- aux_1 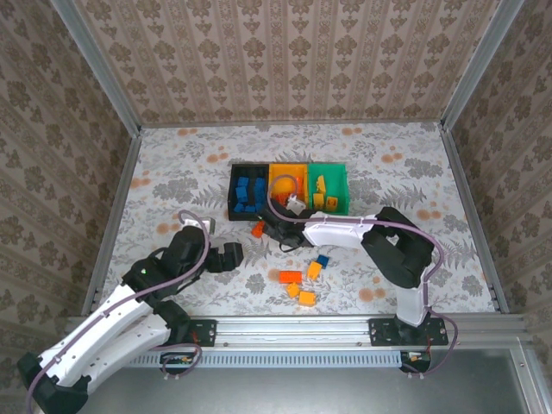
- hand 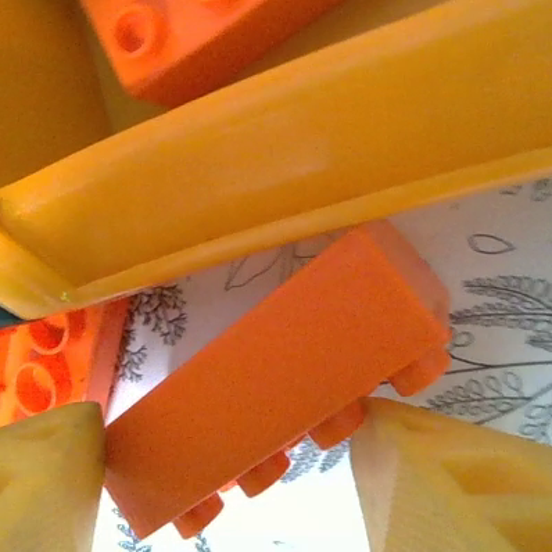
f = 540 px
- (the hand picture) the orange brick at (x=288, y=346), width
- Approximately 2.6 centimeters
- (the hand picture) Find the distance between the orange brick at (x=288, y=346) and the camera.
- Approximately 8.6 centimeters
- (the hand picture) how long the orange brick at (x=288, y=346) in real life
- Approximately 7.1 centimeters
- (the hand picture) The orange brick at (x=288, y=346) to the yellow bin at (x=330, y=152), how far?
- Approximately 3.4 centimeters
